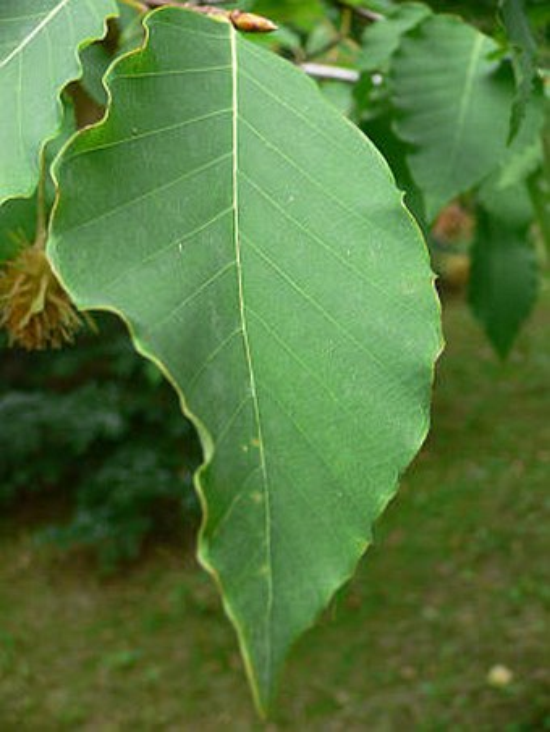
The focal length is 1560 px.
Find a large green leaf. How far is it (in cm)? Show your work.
Position in the image: (259, 309)
Edge pixels: (181, 13), (327, 600)
Apparent size = √((327 − 181)² + (600 − 13)²) = 605 px
Real size ≈ 9.4 cm
Distance from the camera = focal length × real size ÷ apparent size = 1560 × 9.4 ÷ 605 = 24.2 cm
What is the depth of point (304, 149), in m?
0.26
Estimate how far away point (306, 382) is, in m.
0.24
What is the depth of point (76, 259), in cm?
23.8
